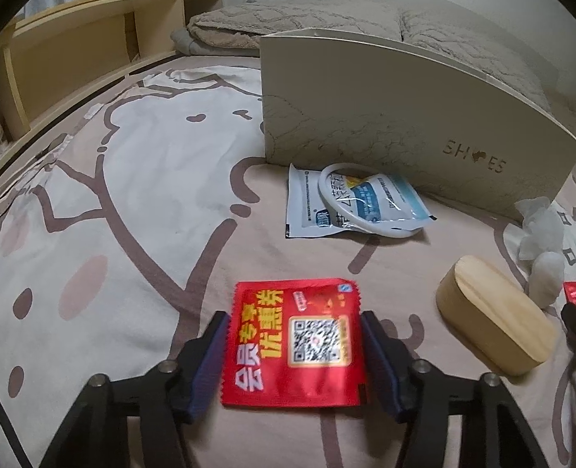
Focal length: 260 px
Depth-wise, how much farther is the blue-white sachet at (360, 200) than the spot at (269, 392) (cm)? 7.4 cm
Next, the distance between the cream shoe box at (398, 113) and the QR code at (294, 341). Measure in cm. 16.6 cm
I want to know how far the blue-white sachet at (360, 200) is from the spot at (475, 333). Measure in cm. 10.9 cm
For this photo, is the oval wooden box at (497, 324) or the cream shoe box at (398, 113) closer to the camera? The oval wooden box
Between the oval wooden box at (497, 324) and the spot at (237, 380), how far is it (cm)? 12.7 cm
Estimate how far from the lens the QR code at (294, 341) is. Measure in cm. 10.1 cm
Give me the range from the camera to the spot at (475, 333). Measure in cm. 9.9 cm
